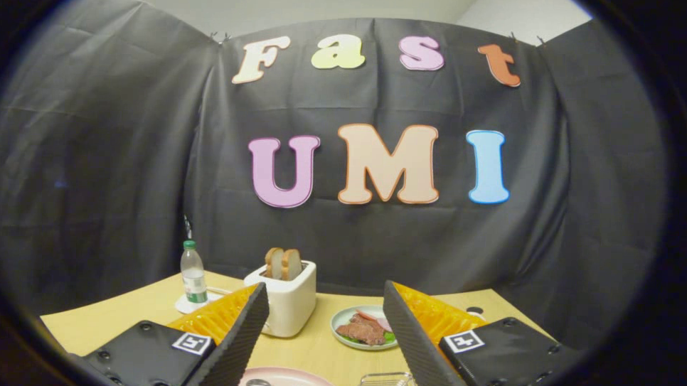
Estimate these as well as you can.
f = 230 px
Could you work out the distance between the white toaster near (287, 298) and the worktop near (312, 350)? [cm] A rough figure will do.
Taking depth into account, the white toaster near (287, 298) and the worktop near (312, 350) are 15 centimetres apart.
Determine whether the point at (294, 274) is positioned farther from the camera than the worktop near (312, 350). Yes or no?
yes
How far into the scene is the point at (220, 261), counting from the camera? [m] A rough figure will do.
The point at (220, 261) sits 0.83 metres from the camera.
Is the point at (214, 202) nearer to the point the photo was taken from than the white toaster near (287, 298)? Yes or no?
no
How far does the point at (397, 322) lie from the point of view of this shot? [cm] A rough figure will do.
Relative to the camera, the point at (397, 322) sits at a depth of 10 centimetres.
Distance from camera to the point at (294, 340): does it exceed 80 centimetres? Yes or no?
no
